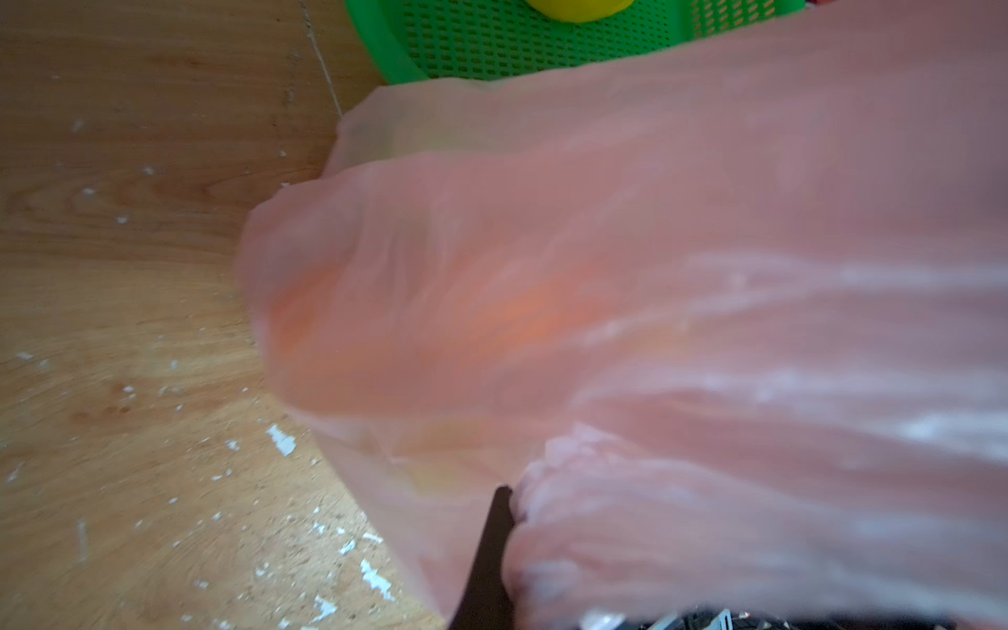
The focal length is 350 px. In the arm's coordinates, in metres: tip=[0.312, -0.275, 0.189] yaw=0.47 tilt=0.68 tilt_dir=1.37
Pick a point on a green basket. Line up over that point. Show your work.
Green basket: at (425, 38)
Spot straight below the gripper: (399, 393)
Offset right in the image ≈ 0.013 m
Offset up in the image ≈ 0.240 m
Image right, in the arm's axes = (cos(yaw), sin(yaw)) = (cos(0.47), sin(0.47)) = (0.892, 0.453)
Image up, in the arm's axes = (-sin(yaw), cos(yaw)) = (-0.453, 0.892)
Move = offset right × image right + offset up × image up = 0.013 × (0.892, 0.453) + 0.240 × (-0.453, 0.892) = (-0.097, 0.220) m
Goal = tip + move = (0.312, -0.275) + (-0.097, 0.220) = (0.215, -0.055) m
Distance to move = √((-0.097)² + 0.220²) = 0.240 m
Lined up before the move (within 0.02 m)? 0.240 ≥ 0.02, so no
